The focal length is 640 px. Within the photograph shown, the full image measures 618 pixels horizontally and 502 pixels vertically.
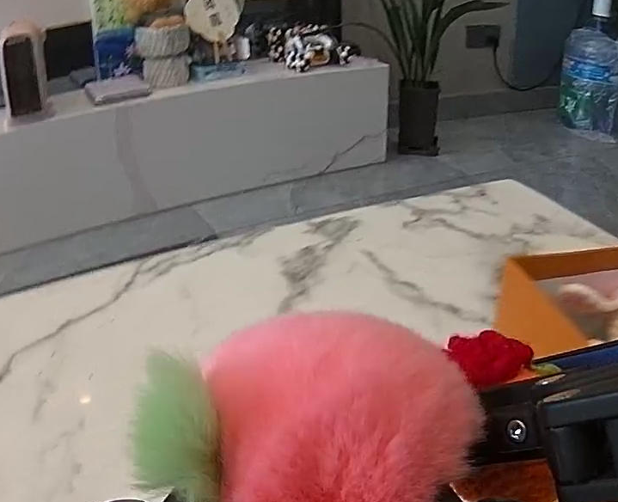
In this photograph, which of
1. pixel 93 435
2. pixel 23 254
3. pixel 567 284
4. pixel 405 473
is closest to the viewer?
pixel 405 473

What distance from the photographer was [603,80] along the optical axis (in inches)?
85.25

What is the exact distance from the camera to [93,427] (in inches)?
15.70

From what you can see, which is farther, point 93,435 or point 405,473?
point 93,435

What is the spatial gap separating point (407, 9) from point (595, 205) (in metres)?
0.814

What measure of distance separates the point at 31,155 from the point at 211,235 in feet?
1.590

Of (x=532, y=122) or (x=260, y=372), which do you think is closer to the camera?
(x=260, y=372)

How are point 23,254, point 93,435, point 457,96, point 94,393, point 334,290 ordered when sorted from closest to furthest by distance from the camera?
point 93,435, point 94,393, point 334,290, point 23,254, point 457,96

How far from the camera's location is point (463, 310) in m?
0.517

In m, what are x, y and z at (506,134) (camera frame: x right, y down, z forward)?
(0.713, -0.434, 2.236)

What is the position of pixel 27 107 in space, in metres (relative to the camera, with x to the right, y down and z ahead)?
(-0.656, -0.350, 1.380)

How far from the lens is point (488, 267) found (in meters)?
0.578

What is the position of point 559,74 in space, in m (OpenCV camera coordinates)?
(1.053, -0.773, 2.522)

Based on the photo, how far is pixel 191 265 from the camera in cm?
58.8

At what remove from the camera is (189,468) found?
113mm

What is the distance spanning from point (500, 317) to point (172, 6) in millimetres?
1508

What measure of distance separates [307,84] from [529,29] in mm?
1172

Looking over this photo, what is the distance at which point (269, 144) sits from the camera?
1.733 metres

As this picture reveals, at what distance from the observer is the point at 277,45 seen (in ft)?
6.006

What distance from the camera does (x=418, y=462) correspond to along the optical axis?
114 millimetres

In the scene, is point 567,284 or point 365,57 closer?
point 567,284

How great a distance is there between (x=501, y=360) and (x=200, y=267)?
0.446 metres

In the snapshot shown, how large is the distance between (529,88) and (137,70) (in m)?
1.588
